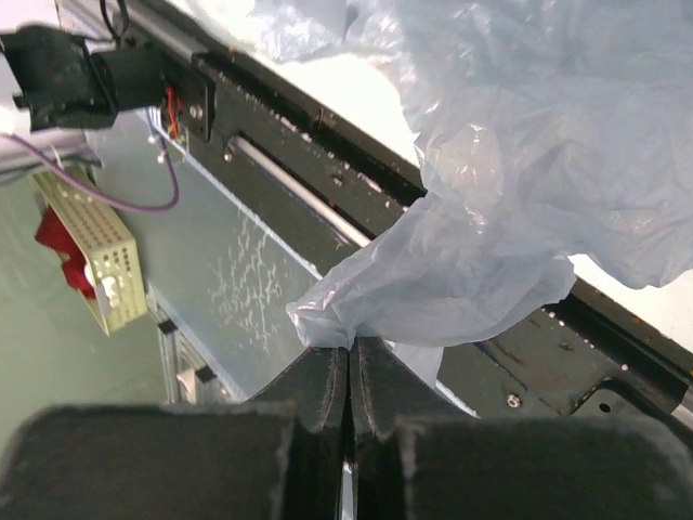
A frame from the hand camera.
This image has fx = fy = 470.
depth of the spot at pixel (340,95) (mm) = 342
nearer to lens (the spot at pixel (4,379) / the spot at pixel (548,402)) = spot at pixel (548,402)
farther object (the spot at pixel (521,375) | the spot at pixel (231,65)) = spot at pixel (231,65)
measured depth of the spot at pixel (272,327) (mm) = 552
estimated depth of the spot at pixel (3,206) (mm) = 848
